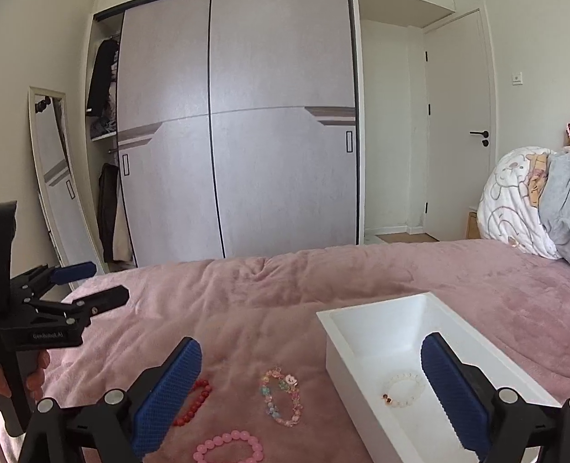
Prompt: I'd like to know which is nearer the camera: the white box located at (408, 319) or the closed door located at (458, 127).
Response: The white box.

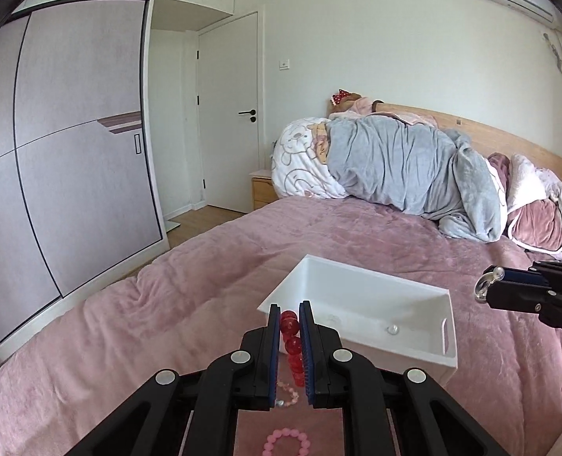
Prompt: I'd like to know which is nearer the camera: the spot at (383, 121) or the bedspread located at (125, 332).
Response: The bedspread located at (125, 332).

